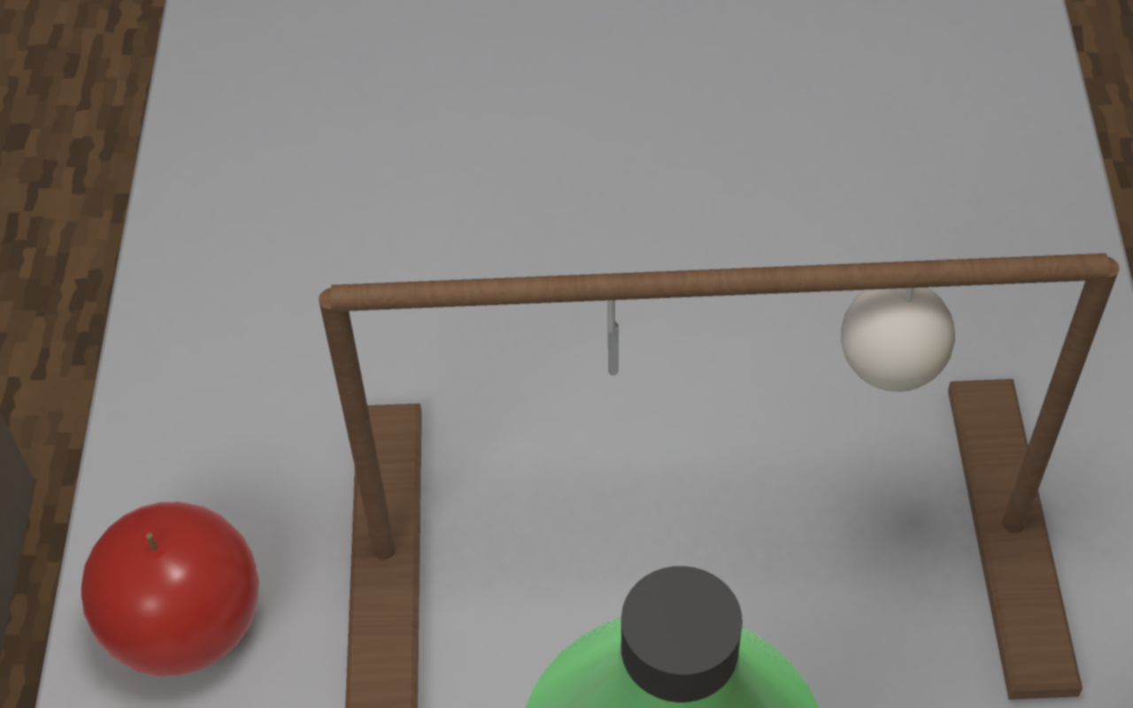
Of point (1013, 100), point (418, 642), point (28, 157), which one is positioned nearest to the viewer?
point (418, 642)

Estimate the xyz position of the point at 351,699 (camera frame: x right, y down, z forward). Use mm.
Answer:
(-91, 146, 756)

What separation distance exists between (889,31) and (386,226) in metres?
0.31

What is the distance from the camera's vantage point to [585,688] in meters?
0.48

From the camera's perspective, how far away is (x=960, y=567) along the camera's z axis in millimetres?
801

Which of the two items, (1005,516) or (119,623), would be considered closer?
(119,623)

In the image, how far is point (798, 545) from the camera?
80.9 cm

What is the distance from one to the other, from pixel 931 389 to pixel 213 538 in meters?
0.35

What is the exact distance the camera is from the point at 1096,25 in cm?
192.2

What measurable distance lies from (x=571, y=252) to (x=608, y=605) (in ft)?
0.67

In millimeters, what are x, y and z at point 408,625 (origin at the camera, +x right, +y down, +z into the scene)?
(-69, 118, 776)

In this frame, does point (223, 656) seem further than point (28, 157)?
No

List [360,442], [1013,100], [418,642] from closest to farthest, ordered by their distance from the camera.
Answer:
1. [360,442]
2. [418,642]
3. [1013,100]

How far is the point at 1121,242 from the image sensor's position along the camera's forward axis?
0.91 meters

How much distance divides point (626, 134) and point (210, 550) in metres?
0.34

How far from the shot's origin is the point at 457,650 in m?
0.78

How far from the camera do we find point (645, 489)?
2.716 feet

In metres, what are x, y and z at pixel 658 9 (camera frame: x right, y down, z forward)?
(0.052, -0.196, 1.015)

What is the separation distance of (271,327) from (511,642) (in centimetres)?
21.3

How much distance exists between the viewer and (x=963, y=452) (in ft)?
2.71

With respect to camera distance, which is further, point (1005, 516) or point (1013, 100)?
point (1013, 100)

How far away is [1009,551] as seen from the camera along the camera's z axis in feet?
2.60

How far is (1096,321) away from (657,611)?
11.70 inches
